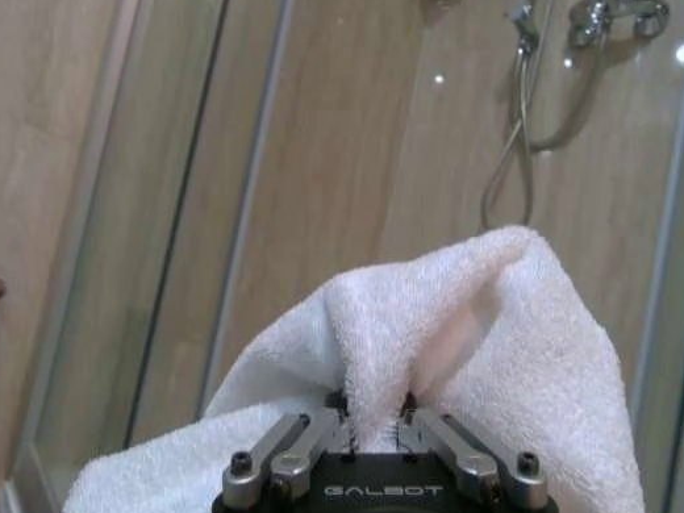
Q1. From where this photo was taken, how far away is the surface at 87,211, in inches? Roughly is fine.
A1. It's 31 in away.

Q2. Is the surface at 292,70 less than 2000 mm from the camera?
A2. Yes.

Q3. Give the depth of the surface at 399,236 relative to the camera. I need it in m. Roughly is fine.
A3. I'd say 1.37 m.

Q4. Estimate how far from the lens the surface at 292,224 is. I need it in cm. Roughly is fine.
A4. 118 cm, roughly.

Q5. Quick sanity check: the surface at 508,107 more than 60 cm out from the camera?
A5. Yes.

